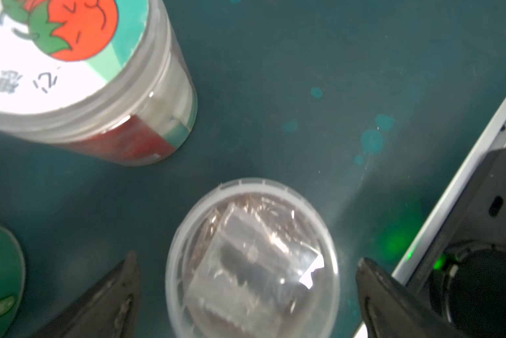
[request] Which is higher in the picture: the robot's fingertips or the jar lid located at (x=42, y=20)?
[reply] The jar lid located at (x=42, y=20).
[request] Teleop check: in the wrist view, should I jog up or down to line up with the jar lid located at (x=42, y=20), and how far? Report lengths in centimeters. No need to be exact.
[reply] Up 9 cm.
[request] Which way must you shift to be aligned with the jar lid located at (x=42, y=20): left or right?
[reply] Left.
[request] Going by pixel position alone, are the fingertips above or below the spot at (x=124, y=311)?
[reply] Above.
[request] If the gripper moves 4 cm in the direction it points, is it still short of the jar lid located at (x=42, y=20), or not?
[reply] No.
